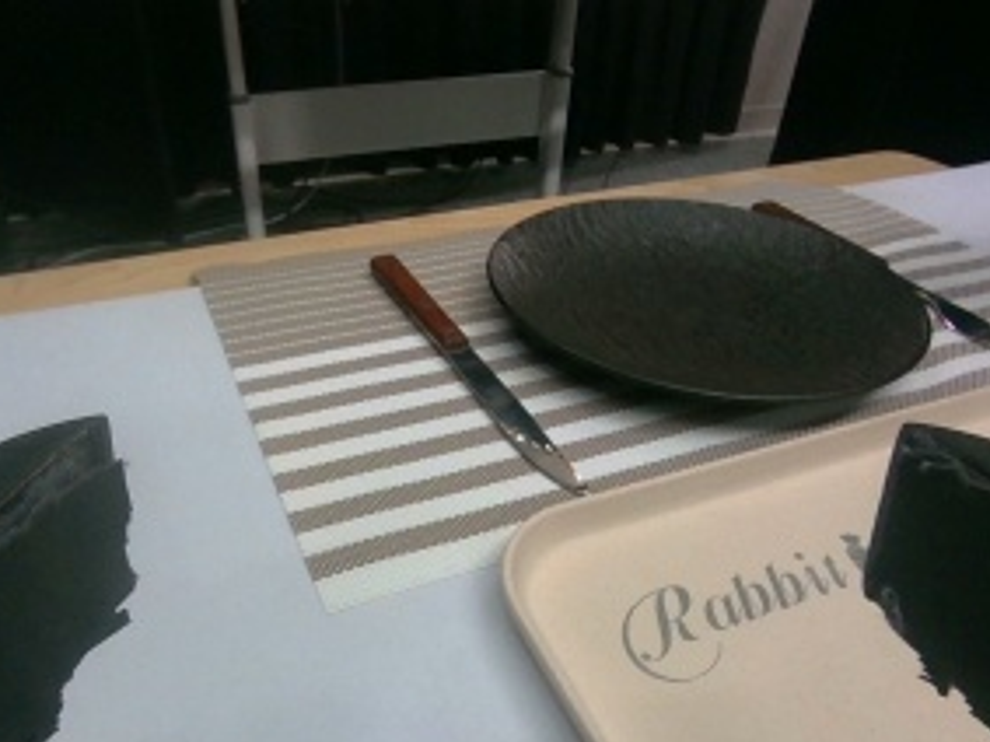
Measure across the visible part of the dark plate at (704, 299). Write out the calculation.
Actual size ≈ 20.2 cm
Edges: (488, 266), (927, 333)
Size in pixels = √((927 - 488)² + (333 - 266)²) = 444 px
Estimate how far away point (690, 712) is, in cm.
21.0
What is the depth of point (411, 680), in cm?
22.0
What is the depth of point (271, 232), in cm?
192.9
